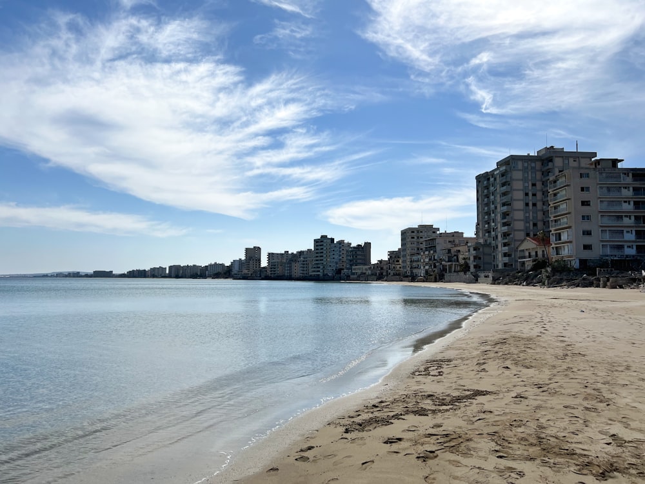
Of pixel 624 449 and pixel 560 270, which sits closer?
pixel 624 449

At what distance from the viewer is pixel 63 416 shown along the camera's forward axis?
411 inches

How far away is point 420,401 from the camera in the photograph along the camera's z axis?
8.98 m

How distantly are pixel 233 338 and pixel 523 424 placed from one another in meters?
19.9

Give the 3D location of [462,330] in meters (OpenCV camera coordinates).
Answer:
(7.61, 4.83, 23.75)

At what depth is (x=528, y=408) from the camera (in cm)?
768

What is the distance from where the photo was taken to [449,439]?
633cm

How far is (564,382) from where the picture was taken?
375 inches

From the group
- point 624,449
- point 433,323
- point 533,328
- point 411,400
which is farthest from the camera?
point 433,323

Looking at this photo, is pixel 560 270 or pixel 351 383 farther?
pixel 560 270

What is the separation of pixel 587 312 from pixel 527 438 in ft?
84.4

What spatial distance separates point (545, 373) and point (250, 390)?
25.5 ft

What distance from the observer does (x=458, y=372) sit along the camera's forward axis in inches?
470

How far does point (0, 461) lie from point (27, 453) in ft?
1.35

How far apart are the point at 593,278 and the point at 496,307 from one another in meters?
36.7

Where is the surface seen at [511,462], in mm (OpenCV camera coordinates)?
(2309, 2686, 5316)

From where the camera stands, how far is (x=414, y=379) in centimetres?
1177

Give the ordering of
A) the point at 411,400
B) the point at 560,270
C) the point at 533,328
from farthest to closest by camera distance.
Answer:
the point at 560,270, the point at 533,328, the point at 411,400

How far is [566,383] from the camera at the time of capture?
9.44m

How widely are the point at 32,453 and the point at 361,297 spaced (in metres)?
70.6

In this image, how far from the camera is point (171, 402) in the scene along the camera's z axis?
11406 mm

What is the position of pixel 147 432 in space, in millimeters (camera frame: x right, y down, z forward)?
(-3609, 3915, 8984)

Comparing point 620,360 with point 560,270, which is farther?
point 560,270
